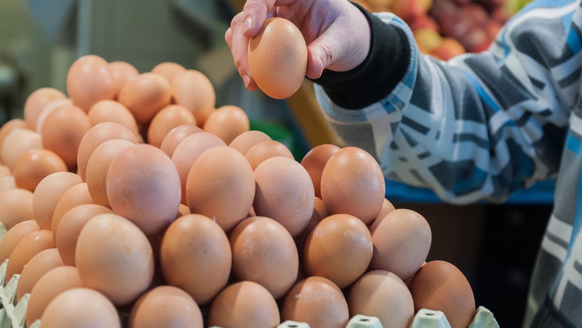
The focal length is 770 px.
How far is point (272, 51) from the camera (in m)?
0.571
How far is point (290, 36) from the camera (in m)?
0.573
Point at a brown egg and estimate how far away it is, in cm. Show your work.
Location: (115, 258)
Endpoints: (94, 217), (134, 299)
Size in pixels = √((134 − 94)² + (299 − 217)²) = 91 px
Real size ≈ 5.4 cm
Depth = focal length × real size ÷ size in pixels = 770 × 5.4 ÷ 91 = 45.7 cm
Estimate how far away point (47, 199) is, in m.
0.570
